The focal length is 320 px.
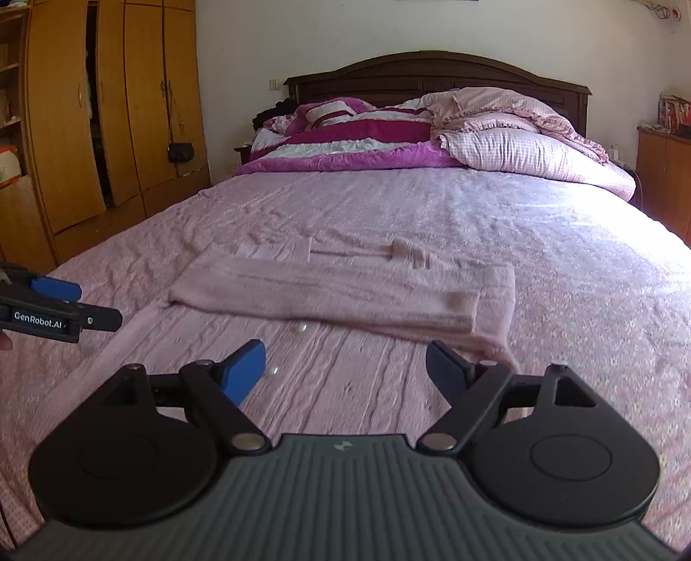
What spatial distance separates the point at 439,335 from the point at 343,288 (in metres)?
0.131

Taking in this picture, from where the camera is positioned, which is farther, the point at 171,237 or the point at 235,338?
the point at 171,237

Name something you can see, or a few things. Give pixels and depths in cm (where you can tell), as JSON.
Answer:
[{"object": "wooden wardrobe", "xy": [108, 108], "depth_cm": 150.7}, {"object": "dark headboard", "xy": [432, 73], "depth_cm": 175.9}, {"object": "hanging black bag", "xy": [179, 151], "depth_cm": 225.0}, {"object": "checked pillow", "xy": [518, 151], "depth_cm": 108.6}, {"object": "pink sheet", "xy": [562, 241], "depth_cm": 54.0}, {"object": "purple-and-white quilt", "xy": [345, 146]}]

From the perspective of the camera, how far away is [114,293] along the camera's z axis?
449mm

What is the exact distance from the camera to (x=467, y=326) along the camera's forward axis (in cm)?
29.6

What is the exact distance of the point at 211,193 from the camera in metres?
1.151

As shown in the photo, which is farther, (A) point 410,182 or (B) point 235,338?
(A) point 410,182

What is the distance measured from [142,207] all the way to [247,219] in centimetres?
182.5

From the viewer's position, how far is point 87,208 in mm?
1515

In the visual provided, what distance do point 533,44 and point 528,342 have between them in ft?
7.251

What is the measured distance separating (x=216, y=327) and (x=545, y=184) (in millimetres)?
1184

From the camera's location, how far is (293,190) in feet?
3.446

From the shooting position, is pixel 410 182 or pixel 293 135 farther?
pixel 293 135

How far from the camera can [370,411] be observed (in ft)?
0.810

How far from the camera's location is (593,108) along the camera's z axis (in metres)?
1.483

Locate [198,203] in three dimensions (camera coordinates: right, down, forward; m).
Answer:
(-0.511, -0.235, 1.041)

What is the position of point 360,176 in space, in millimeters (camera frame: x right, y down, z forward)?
(64, -352, 1175)

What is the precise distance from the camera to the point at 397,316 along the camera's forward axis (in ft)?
1.075
